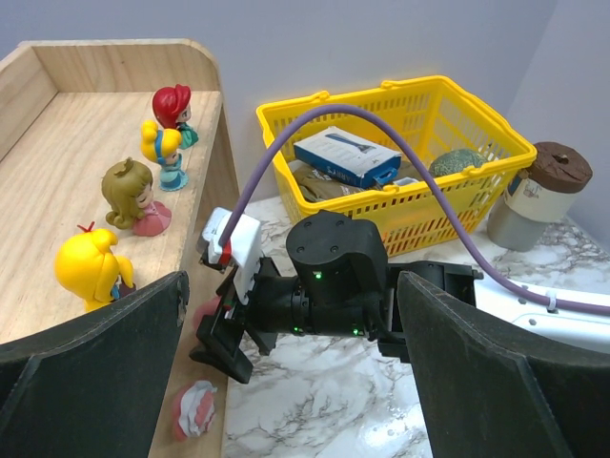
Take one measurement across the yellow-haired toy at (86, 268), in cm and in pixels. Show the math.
True size ≈ 3.1 cm
Edges: (60, 283), (113, 255)
Size in the image = √((113 - 60)² + (283 - 255)²) = 60 px
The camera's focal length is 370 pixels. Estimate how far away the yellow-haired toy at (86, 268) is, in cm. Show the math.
Distance from the camera = focal length × true size / size in the image = 370 × 3.1 / 60 = 19.1 cm
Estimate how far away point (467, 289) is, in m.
0.317
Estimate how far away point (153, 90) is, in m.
0.419
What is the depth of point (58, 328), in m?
0.091
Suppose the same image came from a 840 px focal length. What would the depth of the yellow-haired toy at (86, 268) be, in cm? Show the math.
Distance from the camera = focal length × true size / size in the image = 840 × 3.1 / 60 = 43.4 cm
